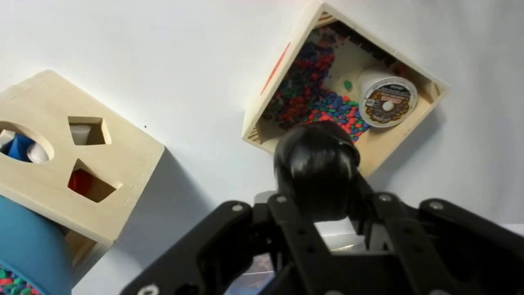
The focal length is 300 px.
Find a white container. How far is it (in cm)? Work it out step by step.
Position in the image: (388, 91)
Endpoints: (387, 68), (388, 126)
Size in the image = sqrt((388 - 387)**2 + (126 - 68)**2) = 58 px
Physical size ~ 5.4 cm
Depth = focal length * physical size / size in the image = 300 * 5.4 / 58 = 27.9 cm
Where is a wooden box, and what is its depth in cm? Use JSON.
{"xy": [366, 52], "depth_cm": 29.3}
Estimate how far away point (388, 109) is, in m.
0.27
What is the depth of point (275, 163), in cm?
17.2
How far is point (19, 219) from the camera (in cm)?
19.6
